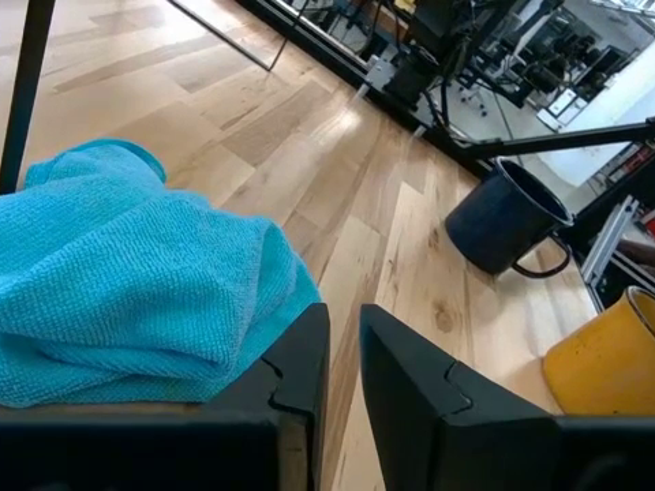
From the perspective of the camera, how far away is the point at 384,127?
2.090 ft

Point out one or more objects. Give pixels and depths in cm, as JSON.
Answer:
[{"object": "cloth", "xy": [75, 307], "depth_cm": 15.4}]

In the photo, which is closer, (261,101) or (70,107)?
(70,107)

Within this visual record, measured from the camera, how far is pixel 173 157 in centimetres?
32.1

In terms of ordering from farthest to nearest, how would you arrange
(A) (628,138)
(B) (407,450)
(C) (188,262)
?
(A) (628,138) → (C) (188,262) → (B) (407,450)

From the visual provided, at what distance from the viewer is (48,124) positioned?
272mm

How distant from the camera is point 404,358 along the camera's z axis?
7.6cm

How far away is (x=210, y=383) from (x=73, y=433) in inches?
6.82

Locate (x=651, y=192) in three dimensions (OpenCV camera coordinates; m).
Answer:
(0.483, -0.078, 0.674)

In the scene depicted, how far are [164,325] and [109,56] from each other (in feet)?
0.97

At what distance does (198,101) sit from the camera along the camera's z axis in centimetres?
39.6

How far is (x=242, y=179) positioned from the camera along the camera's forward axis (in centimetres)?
35.0

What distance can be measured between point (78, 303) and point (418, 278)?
0.29 meters

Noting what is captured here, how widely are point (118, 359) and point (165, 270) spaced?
39 millimetres

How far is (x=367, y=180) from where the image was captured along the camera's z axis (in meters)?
0.48

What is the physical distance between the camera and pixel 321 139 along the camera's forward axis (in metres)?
0.49

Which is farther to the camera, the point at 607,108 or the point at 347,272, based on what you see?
the point at 607,108

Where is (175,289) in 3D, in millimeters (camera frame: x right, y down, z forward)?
(-61, 18, 174)
